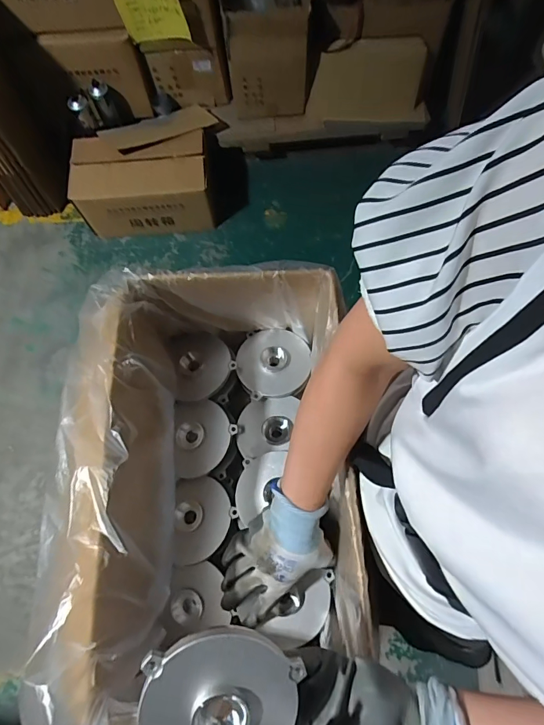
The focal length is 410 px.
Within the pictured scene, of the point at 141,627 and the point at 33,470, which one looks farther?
the point at 33,470

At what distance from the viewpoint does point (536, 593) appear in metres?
0.224

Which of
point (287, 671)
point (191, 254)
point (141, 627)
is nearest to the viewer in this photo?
point (287, 671)

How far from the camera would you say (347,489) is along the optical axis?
41.2 centimetres

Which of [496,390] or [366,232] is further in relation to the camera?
[366,232]

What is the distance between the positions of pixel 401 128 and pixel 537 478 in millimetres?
1547

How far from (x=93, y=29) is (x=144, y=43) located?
152mm

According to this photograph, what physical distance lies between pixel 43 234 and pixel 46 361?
1.653 ft

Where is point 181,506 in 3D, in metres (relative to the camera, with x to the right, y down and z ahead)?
(-0.119, 0.191, 0.546)

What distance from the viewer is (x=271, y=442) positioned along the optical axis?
22.68 inches

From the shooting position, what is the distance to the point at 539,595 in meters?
0.221

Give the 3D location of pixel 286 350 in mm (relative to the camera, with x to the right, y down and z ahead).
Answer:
(22, -19, 622)

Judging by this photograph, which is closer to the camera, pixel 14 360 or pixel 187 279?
pixel 187 279

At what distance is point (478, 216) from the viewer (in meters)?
0.197

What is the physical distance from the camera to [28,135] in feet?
5.023

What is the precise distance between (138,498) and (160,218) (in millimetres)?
1249

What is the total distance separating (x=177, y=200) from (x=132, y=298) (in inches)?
39.54

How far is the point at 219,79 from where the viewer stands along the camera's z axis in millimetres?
1430

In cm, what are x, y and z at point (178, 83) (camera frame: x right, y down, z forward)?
(-33.0, -99.1, 146.3)

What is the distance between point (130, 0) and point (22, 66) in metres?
0.419

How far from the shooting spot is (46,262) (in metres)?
1.496

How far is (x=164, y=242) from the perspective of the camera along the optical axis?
1534 mm

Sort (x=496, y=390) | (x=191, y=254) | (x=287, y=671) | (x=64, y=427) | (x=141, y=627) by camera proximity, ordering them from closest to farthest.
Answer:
1. (x=496, y=390)
2. (x=287, y=671)
3. (x=141, y=627)
4. (x=64, y=427)
5. (x=191, y=254)
